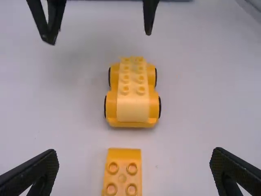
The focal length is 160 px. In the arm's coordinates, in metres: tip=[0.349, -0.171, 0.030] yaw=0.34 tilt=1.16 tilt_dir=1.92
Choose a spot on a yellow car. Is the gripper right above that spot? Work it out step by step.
Yellow car: at (133, 96)
Going straight down, the gripper lands at: (136, 178)
Gap right in the picture: about -0.002 m
Gap up in the picture: about 0.070 m
Picture right, in the arm's axes = (cos(yaw), sin(yaw)) = (cos(0.34), sin(0.34)) = (0.943, 0.333)
Picture up, in the arm's axes = (-sin(yaw), cos(yaw)) = (-0.333, 0.943)
Move = gap right * picture right + gap up * picture up = -0.002 * (0.943, 0.333) + 0.070 * (-0.333, 0.943) = (-0.025, 0.065) m
Target = tip + move = (0.349, -0.171) + (-0.025, 0.065) = (0.324, -0.106) m
Length of the move = sqrt((-0.025)^2 + 0.065^2) = 0.070 m
Lined up (within 0.02 m)? 0.070 >= 0.02, so no
